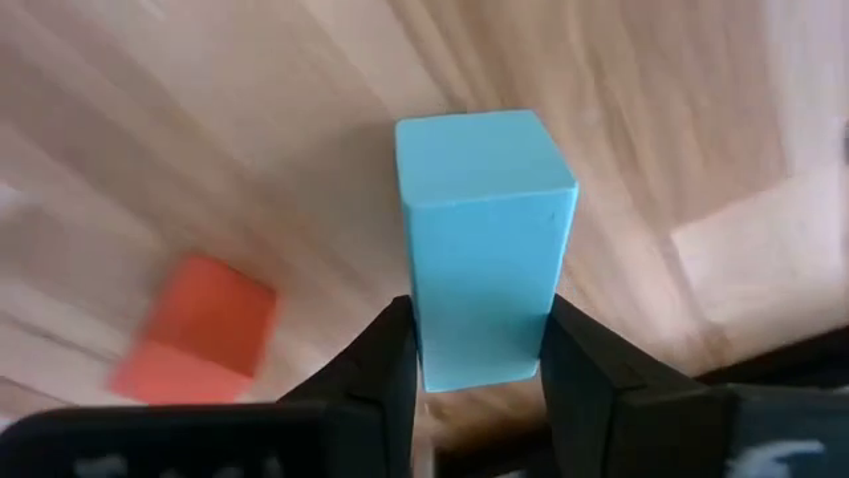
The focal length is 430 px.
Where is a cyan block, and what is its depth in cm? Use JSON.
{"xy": [483, 239], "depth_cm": 7.7}
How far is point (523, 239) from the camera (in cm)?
7.8
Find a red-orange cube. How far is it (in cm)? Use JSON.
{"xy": [199, 331], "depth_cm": 11.0}
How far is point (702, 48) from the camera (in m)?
0.094
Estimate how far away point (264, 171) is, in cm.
10.8
